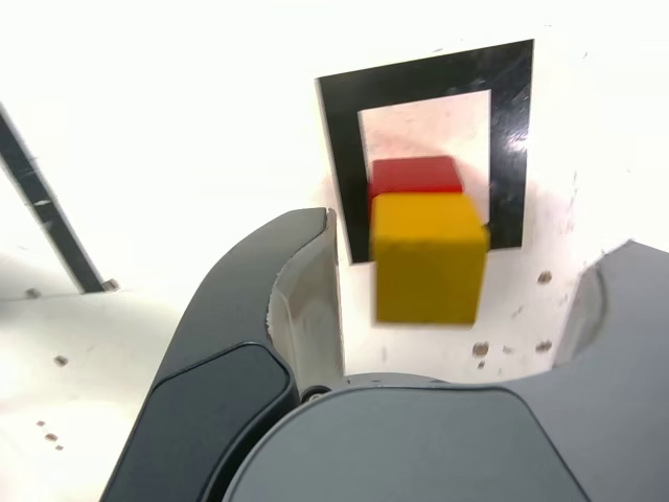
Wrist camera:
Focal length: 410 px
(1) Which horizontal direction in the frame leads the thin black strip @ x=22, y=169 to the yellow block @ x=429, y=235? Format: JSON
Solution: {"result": "right"}
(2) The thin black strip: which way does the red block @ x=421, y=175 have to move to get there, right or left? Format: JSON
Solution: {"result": "left"}
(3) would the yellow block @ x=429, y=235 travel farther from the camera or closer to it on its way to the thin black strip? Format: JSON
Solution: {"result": "farther"}
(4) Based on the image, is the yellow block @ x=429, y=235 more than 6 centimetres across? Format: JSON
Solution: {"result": false}
